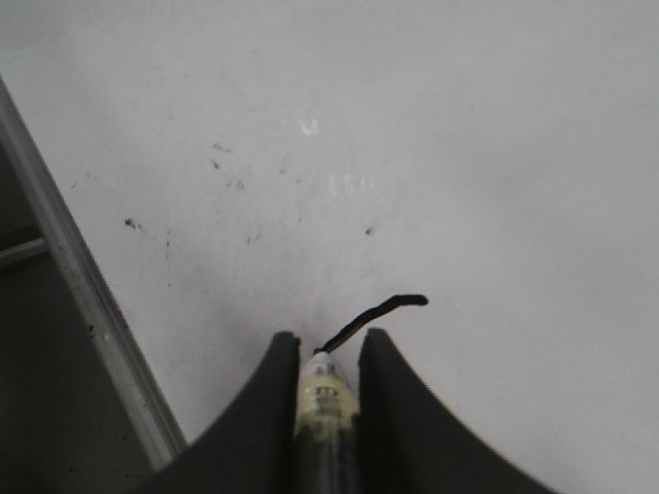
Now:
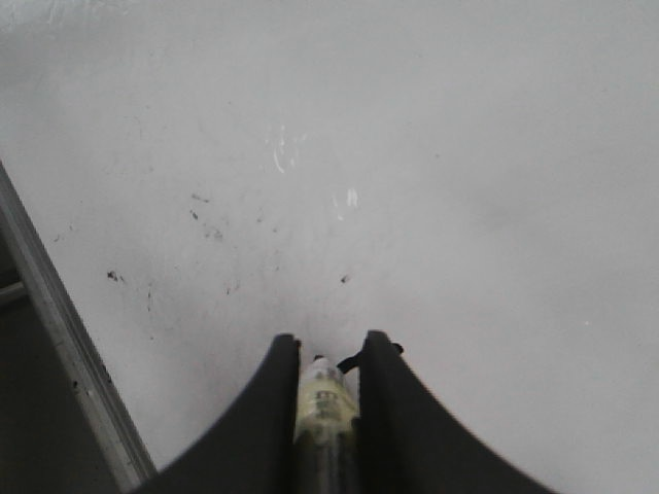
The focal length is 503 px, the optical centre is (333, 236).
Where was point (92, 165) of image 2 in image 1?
[111, 112]
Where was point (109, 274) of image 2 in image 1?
[127, 221]
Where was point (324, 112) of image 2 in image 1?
[353, 63]
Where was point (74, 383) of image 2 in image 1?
[90, 327]
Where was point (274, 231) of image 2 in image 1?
[297, 182]
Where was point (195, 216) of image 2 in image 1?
[216, 166]
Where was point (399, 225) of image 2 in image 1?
[425, 178]
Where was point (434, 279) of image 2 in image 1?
[459, 232]
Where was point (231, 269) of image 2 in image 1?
[252, 219]
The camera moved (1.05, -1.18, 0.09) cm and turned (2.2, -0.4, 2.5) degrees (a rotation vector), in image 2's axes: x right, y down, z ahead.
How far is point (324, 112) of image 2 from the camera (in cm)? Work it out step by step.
In image 1: (353, 63)
Lens distortion: small
With the camera's turn undone = (353, 63) rotated by (-2.2, 0.4, -2.5) degrees = (349, 84)
Shift in y = 84 - 112 = -28 px
Pixels from centre = 84 - 236 = -152 px
Depth = (focal length * move down - pixels from centre * move ahead) / shift = (503 * (-1.18) - (-152) * 0.09) / (-28) = (-593.54 - (-13.68)) / (-28) = -579.86 / (-28) = 20.7 cm
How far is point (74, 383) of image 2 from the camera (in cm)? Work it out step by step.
In image 1: (90, 327)
Lens distortion: small
With the camera's turn undone = (90, 327) rotated by (-2.2, 0.4, -2.5) degrees = (97, 357)
Shift in y = 357 - 383 = -26 px
Pixels from centre = 357 - 236 = 121 px
Depth = (focal length * move down - pixels from centre * move ahead) / shift = (503 * (-1.18) - 121 * 0.09) / (-26) = (-593.54 - 10.89) / (-26) = -604.43 / (-26) = 23.2 cm
